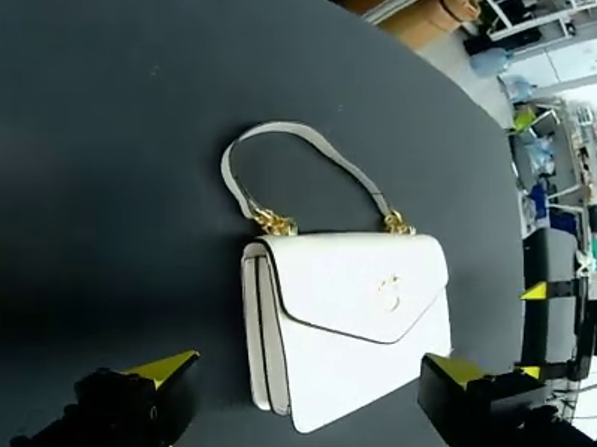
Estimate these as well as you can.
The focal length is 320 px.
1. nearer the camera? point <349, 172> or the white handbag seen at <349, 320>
The white handbag seen at <349, 320>, it seems.
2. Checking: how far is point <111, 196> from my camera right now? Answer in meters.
It's about 0.185 meters away.
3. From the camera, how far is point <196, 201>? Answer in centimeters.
That's 21.9 centimeters.
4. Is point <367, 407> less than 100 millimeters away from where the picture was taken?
no
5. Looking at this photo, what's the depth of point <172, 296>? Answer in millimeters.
Depth: 200 millimeters.
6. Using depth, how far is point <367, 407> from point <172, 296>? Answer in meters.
I'd say 0.227 meters.
